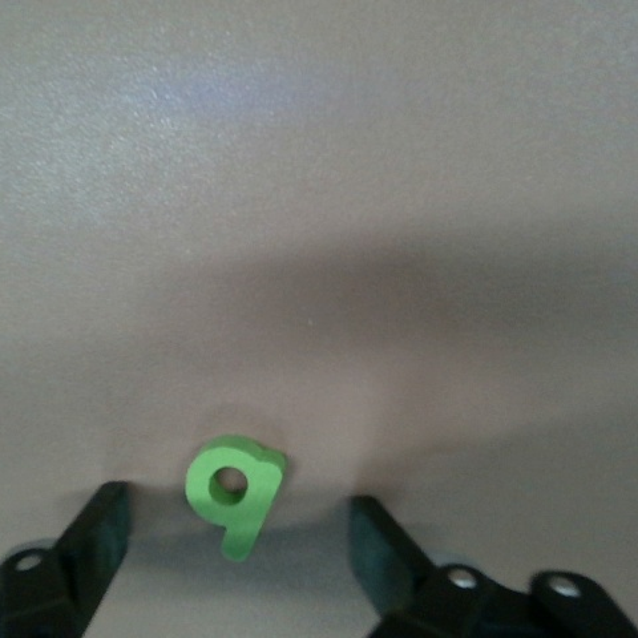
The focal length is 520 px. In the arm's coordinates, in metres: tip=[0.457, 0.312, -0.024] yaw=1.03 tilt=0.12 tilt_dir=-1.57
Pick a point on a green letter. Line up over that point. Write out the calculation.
Green letter: pixel (234, 491)
Where the gripper would land: (245, 508)
Offset right in the image ~ -0.001 m
Offset up in the image ~ 0.015 m
Image right, in the arm's axes = (cos(yaw), sin(yaw)) = (cos(1.03), sin(1.03)) = (0.515, 0.857)
Image up, in the arm's axes = (-sin(yaw), cos(yaw)) = (-0.857, 0.515)
Move = offset right * image right + offset up * image up = -0.001 * (0.515, 0.857) + 0.015 * (-0.857, 0.515) = (-0.013, 0.007) m
Target = tip + move = (0.457, 0.312) + (-0.013, 0.007) = (0.444, 0.319) m
Length of the move = sqrt((-0.013)**2 + 0.007**2) = 0.015 m
Lined up to begin with (within 0.02 m)? 0.015 < 0.02, so yes
